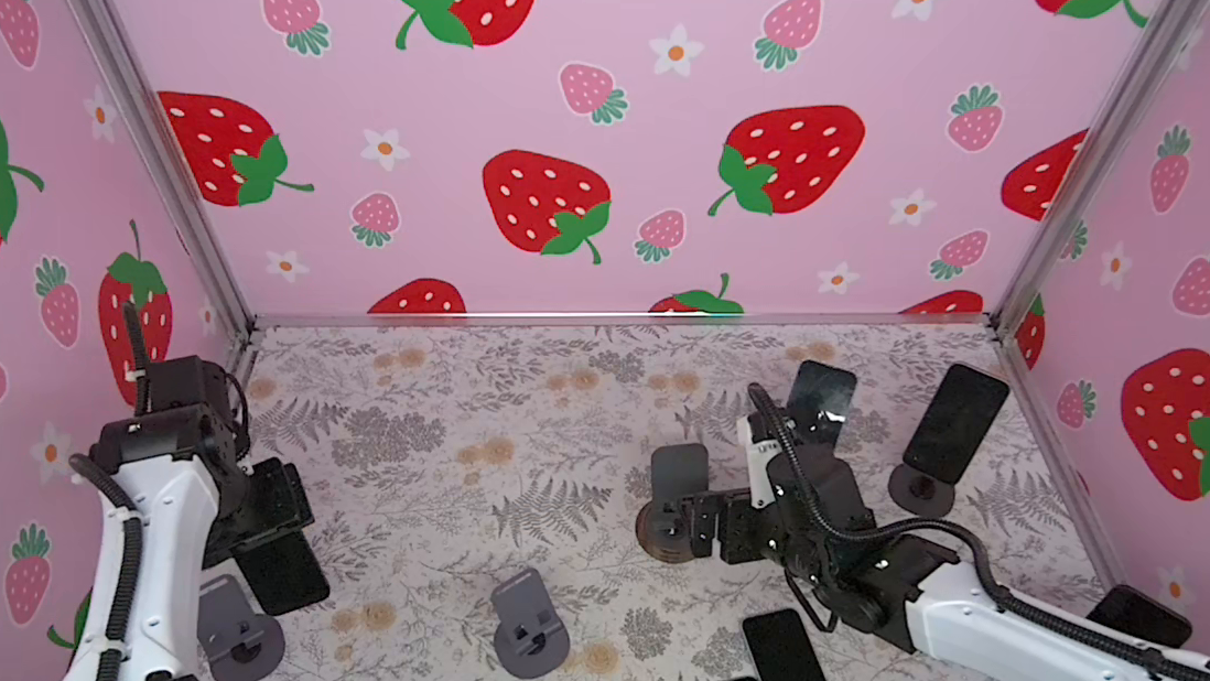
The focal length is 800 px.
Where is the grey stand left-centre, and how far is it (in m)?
(531, 641), 0.859 m
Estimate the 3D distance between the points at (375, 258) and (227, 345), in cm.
29.1
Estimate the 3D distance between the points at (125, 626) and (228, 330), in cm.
87.5
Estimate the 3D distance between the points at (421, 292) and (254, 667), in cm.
58.7
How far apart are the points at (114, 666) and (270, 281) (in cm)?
87.0
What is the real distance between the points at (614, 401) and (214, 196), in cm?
61.6
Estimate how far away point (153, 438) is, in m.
0.56
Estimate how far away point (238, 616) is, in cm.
86.1
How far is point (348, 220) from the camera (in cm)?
113.2
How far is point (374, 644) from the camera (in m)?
0.92
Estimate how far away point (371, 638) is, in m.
0.92
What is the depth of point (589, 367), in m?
1.18
